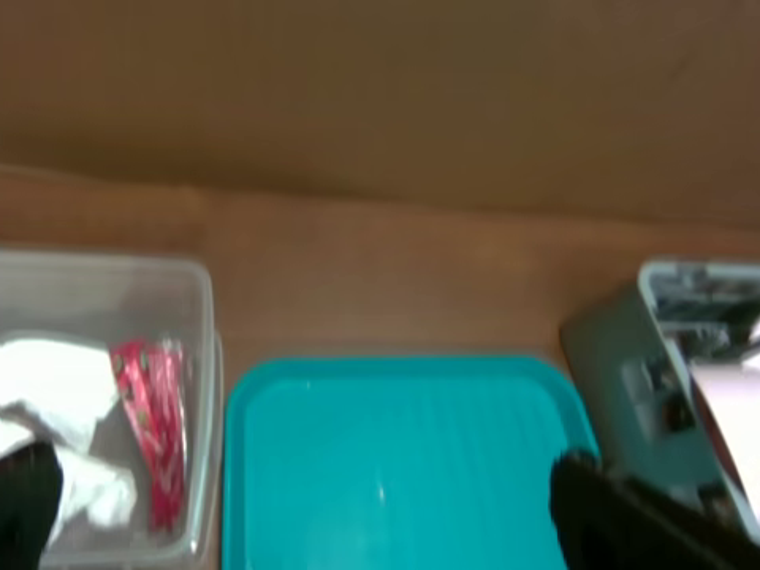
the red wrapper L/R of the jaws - left
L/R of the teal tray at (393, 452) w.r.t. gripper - right
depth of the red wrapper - 39 cm
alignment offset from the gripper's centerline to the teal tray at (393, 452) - 7 cm right / 22 cm down
